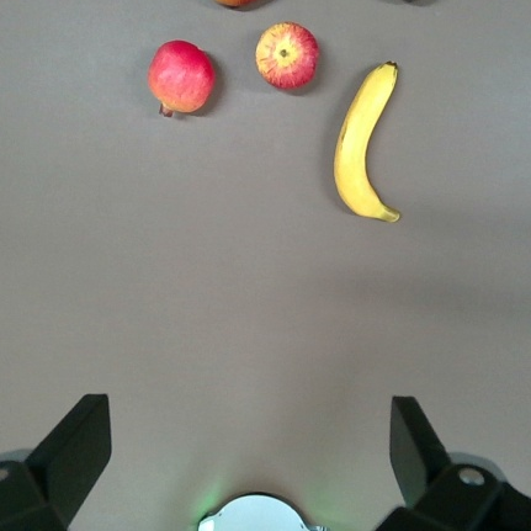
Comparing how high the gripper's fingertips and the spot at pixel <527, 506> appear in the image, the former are higher.
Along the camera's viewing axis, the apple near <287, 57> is 527 millimetres out.
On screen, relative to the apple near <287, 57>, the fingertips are lower.
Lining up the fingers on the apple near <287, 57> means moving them 18 millimetres right and 232 millimetres up.
